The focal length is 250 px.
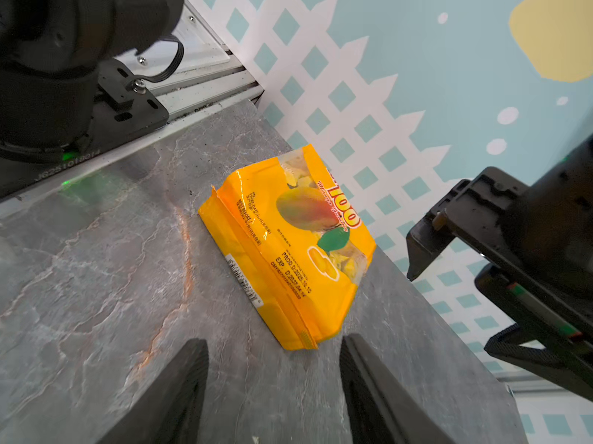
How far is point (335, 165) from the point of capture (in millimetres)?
445

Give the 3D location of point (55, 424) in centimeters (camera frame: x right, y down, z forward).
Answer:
(-11.4, 8.9, 10.9)

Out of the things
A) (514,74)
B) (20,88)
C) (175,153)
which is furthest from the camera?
(514,74)

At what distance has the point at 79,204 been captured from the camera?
15.4 cm

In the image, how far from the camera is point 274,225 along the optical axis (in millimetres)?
188

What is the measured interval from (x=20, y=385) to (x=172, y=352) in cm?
6.9

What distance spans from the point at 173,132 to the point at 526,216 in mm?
271

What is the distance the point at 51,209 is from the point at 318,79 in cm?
35.9

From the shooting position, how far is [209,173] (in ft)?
0.81

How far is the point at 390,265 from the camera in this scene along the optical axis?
1.420ft

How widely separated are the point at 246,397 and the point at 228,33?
44.9cm

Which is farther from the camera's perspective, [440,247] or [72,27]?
[440,247]

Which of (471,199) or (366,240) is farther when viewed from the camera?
(366,240)

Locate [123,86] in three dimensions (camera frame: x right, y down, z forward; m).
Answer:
(-0.150, -0.110, 0.200)

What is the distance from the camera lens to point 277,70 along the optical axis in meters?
0.39

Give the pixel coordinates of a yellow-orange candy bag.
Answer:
(285, 246)

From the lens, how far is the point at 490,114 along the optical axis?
1.134ft

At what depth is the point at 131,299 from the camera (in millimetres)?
152
